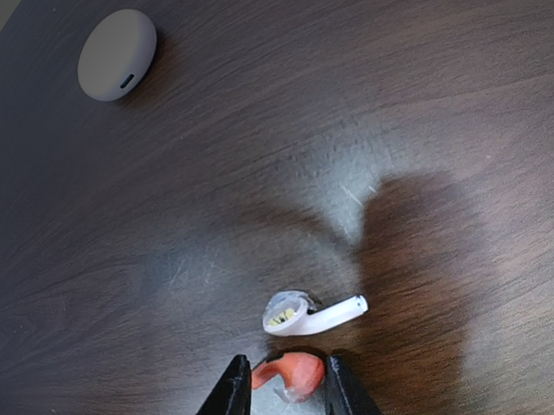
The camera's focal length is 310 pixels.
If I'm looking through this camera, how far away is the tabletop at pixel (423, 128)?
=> 0.088 meters
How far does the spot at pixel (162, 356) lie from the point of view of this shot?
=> 0.119 meters
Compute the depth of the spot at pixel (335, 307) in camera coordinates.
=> 0.091 meters
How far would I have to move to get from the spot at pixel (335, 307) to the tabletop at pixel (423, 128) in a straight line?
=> 0.063 meters
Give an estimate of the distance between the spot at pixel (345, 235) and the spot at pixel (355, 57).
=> 0.062 meters
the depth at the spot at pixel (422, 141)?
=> 0.088 meters
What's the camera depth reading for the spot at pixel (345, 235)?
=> 0.095 meters
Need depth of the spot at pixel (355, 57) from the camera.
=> 0.097 meters
